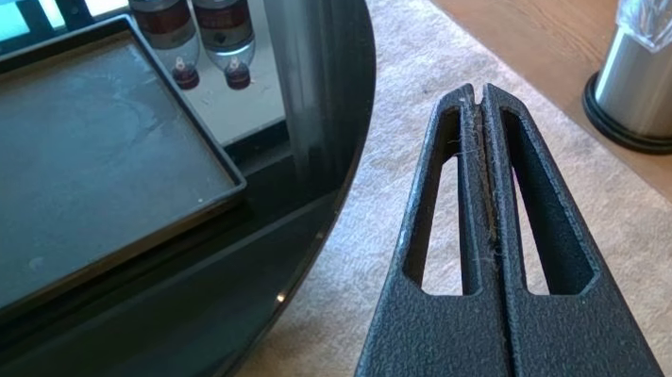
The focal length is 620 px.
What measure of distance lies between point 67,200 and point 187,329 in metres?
0.14

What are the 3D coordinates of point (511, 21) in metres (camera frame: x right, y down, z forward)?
(0.382, -0.366, 1.296)

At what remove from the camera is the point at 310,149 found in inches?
19.35

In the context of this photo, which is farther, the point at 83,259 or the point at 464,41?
the point at 464,41

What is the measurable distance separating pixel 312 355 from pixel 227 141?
0.45 metres

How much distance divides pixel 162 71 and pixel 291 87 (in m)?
0.10

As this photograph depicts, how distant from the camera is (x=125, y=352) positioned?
0.39 metres

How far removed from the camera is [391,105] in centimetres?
113.9

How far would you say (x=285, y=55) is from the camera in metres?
0.56

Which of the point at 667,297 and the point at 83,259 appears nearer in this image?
the point at 83,259

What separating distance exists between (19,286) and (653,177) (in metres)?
0.94

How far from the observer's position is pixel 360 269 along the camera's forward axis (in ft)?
3.06

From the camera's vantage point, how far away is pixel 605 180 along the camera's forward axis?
39.42 inches

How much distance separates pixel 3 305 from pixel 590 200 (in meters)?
0.84

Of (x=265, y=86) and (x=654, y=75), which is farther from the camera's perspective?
(x=654, y=75)

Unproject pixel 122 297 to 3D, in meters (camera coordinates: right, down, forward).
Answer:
(-0.131, 0.067, 0.414)

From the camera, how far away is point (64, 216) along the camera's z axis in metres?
0.45

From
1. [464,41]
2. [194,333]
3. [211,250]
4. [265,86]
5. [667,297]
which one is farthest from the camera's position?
[464,41]

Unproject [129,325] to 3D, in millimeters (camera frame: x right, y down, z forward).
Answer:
(-123, 82, 401)

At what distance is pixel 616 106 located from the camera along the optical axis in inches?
40.79

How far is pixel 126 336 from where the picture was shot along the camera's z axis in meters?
0.40

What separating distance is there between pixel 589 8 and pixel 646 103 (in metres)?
0.43

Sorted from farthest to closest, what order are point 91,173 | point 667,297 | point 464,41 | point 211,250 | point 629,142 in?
point 464,41
point 629,142
point 667,297
point 91,173
point 211,250
